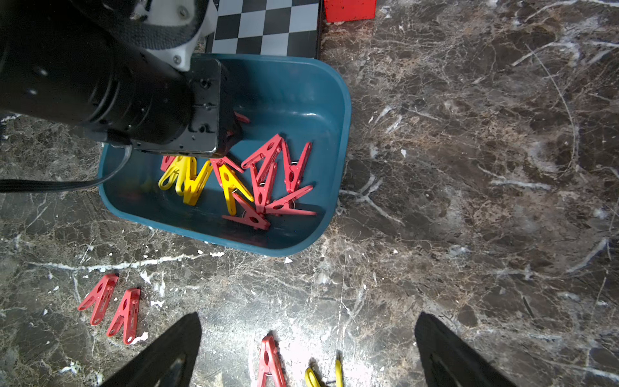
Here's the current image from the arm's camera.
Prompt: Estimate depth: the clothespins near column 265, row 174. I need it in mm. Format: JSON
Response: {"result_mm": 248}

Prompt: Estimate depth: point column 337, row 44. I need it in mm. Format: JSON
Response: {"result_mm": 266}

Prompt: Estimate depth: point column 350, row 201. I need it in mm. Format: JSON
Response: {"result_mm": 234}

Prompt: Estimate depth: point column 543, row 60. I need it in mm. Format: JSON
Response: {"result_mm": 218}

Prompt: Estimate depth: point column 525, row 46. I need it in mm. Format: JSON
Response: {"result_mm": 223}

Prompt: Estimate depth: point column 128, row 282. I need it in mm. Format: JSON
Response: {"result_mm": 272}

